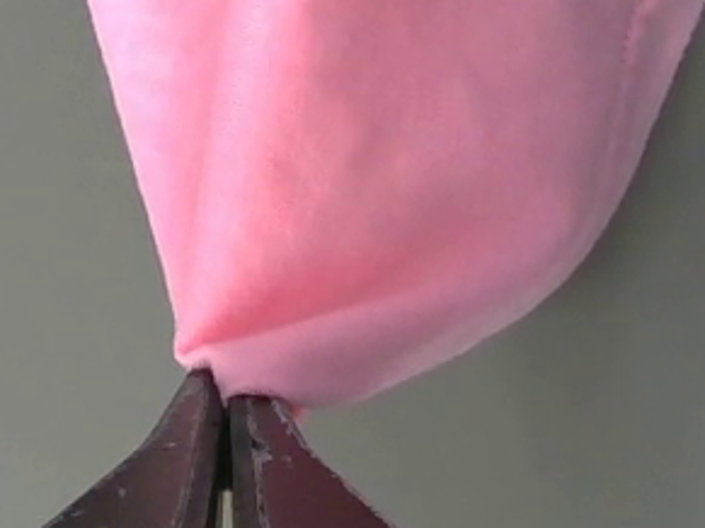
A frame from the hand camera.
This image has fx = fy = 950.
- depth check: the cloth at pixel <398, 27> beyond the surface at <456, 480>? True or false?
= false
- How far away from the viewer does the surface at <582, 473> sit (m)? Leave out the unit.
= 0.219
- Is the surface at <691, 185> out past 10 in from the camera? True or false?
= false
